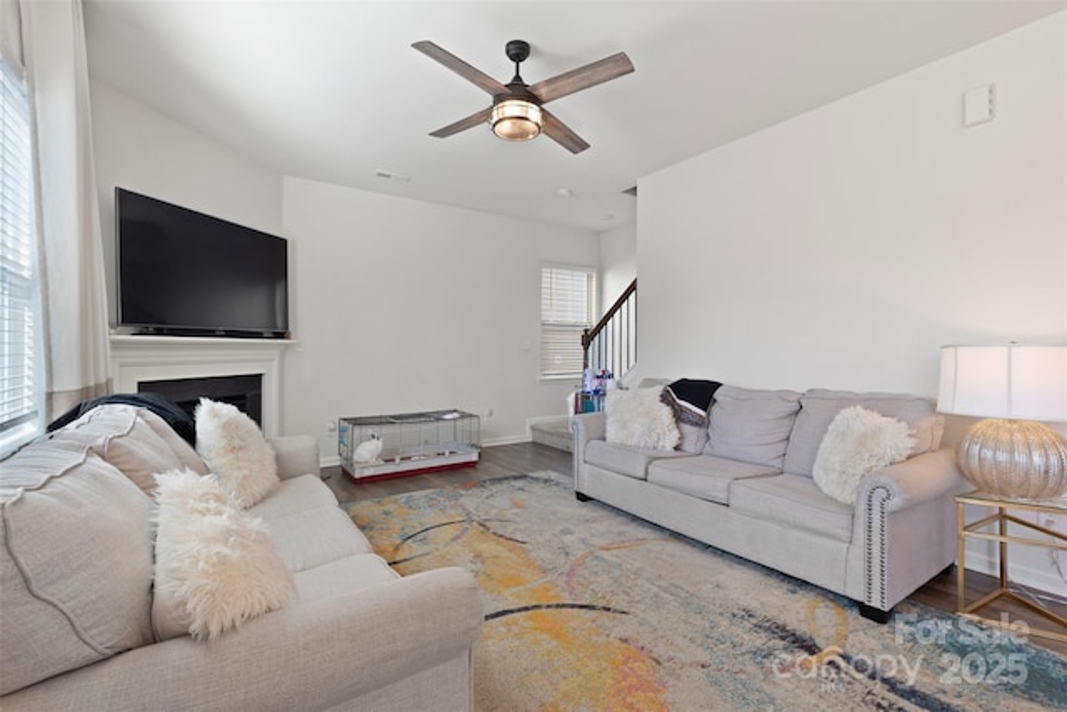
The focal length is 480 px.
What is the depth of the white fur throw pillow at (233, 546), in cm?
97.8
